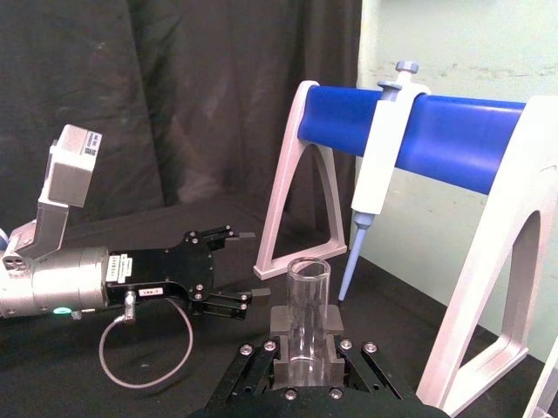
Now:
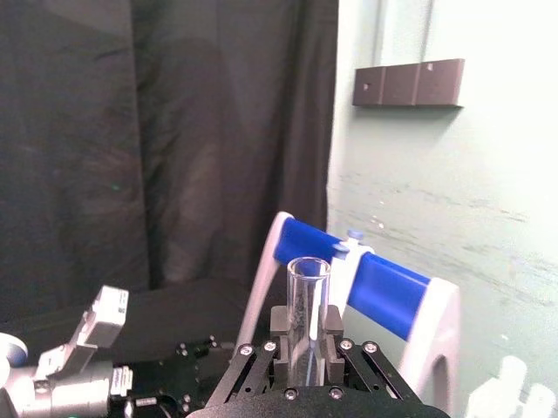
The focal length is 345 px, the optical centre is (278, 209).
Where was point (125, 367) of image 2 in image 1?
[124, 255]
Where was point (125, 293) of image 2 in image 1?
[96, 135]
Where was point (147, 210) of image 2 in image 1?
[152, 114]
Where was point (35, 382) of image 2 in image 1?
[5, 261]
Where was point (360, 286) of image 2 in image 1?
[414, 140]
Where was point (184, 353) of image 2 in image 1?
[194, 241]
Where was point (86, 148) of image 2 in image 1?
[69, 34]
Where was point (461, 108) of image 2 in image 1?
out of view
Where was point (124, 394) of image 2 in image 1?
[122, 281]
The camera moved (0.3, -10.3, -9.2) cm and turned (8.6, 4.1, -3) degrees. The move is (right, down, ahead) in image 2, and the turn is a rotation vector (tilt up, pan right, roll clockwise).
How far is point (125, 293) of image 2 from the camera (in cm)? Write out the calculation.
In image 1: (96, 135)
Lens distortion: small
With the camera's turn undone = (96, 135) rotated by (-8.6, -4.1, 3) degrees = (71, 176)
Parallax in y = 176 - 293 = -117 px
Pixels from centre = 176 - 209 = -33 px
Depth = (focal length × move down - pixels from centre × move ahead) / parallax = (345 × (-10.3) - (-33) × (-9.2)) / (-117) = (-3553.5 - 303.6) / (-117) = -3857.1 / (-117) = 33.0 cm
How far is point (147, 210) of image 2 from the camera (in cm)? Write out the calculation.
In image 1: (152, 114)
Lens distortion: small
With the camera's turn undone = (152, 114) rotated by (-8.6, -4.1, 3) degrees = (131, 159)
Parallax in y = 159 - 210 = -51 px
Pixels from centre = 159 - 209 = -50 px
Depth = (focal length × move down - pixels from centre × move ahead) / parallax = (345 × (-10.3) - (-50) × (-9.2)) / (-51) = (-3553.5 - 460) / (-51) = -4013.5 / (-51) = 78.7 cm
